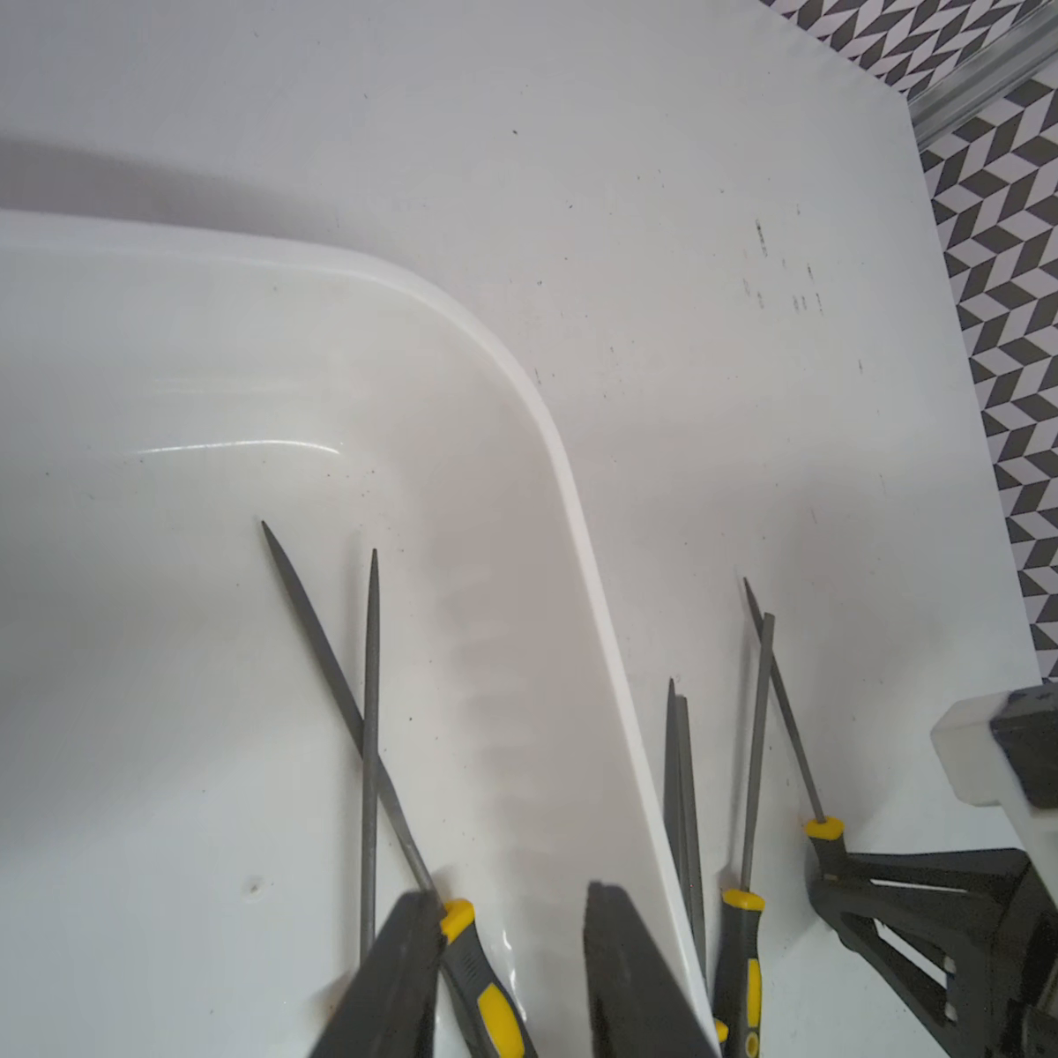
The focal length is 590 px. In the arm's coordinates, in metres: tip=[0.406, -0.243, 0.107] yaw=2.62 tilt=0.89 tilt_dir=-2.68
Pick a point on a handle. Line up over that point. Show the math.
Handle: pixel (489, 1019)
Going straight down, the gripper lands at: (290, 811)
Error right in the picture: about 0.060 m
Error up in the picture: about -0.059 m
Picture right, in the arm's axes = (cos(yaw), sin(yaw)) = (cos(2.62), sin(2.62)) = (-0.867, 0.498)
Picture up, in the arm's axes = (-sin(yaw), cos(yaw)) = (-0.498, -0.867)
Move = error right * picture right + error up * picture up = 0.060 * (-0.867, 0.498) + (-0.059) * (-0.498, -0.867) = (-0.023, 0.081) m
New position = tip + move = (0.406, -0.243) + (-0.023, 0.081) = (0.383, -0.162) m
Distance to move = sqrt((-0.023)^2 + 0.081^2) = 0.084 m
Lined up already (within 0.02 m)? 0.084 >= 0.02, so no
